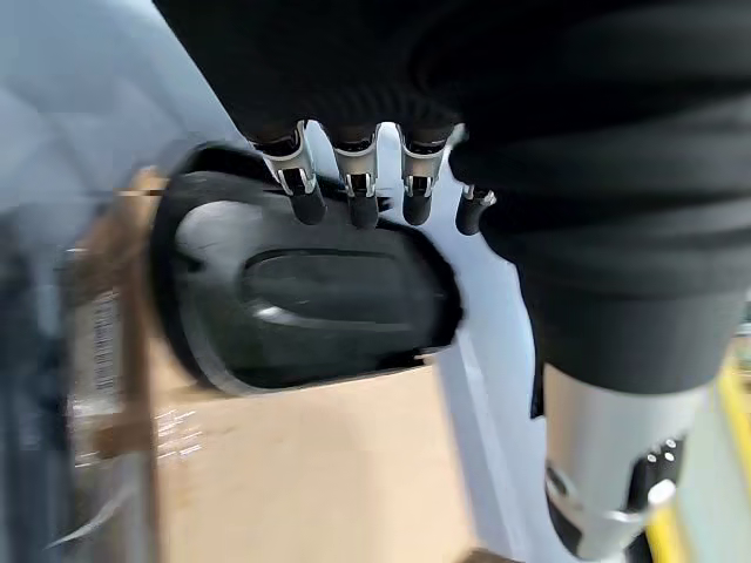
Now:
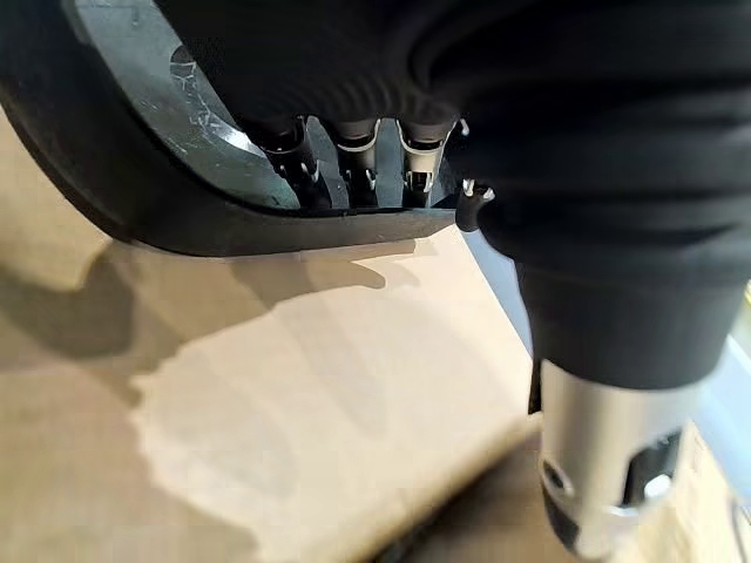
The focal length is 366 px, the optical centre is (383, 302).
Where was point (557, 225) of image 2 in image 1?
on the gripper
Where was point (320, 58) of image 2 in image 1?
on the gripper
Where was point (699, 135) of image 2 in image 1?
on the gripper
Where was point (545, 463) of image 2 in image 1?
on the gripper
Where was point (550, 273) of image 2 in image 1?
on the gripper
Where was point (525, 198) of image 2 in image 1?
on the gripper
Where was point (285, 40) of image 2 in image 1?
on the gripper
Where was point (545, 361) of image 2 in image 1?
on the gripper
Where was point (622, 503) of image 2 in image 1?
on the gripper
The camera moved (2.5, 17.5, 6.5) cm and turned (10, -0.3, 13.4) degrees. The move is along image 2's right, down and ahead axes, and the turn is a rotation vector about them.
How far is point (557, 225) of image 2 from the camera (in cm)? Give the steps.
Match in image 1: it moves with the camera, so can't triangulate
Estimated depth ~ 5.2 cm
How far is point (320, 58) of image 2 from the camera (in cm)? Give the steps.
Match in image 1: it moves with the camera, so can't triangulate
Estimated depth ~ 6.2 cm
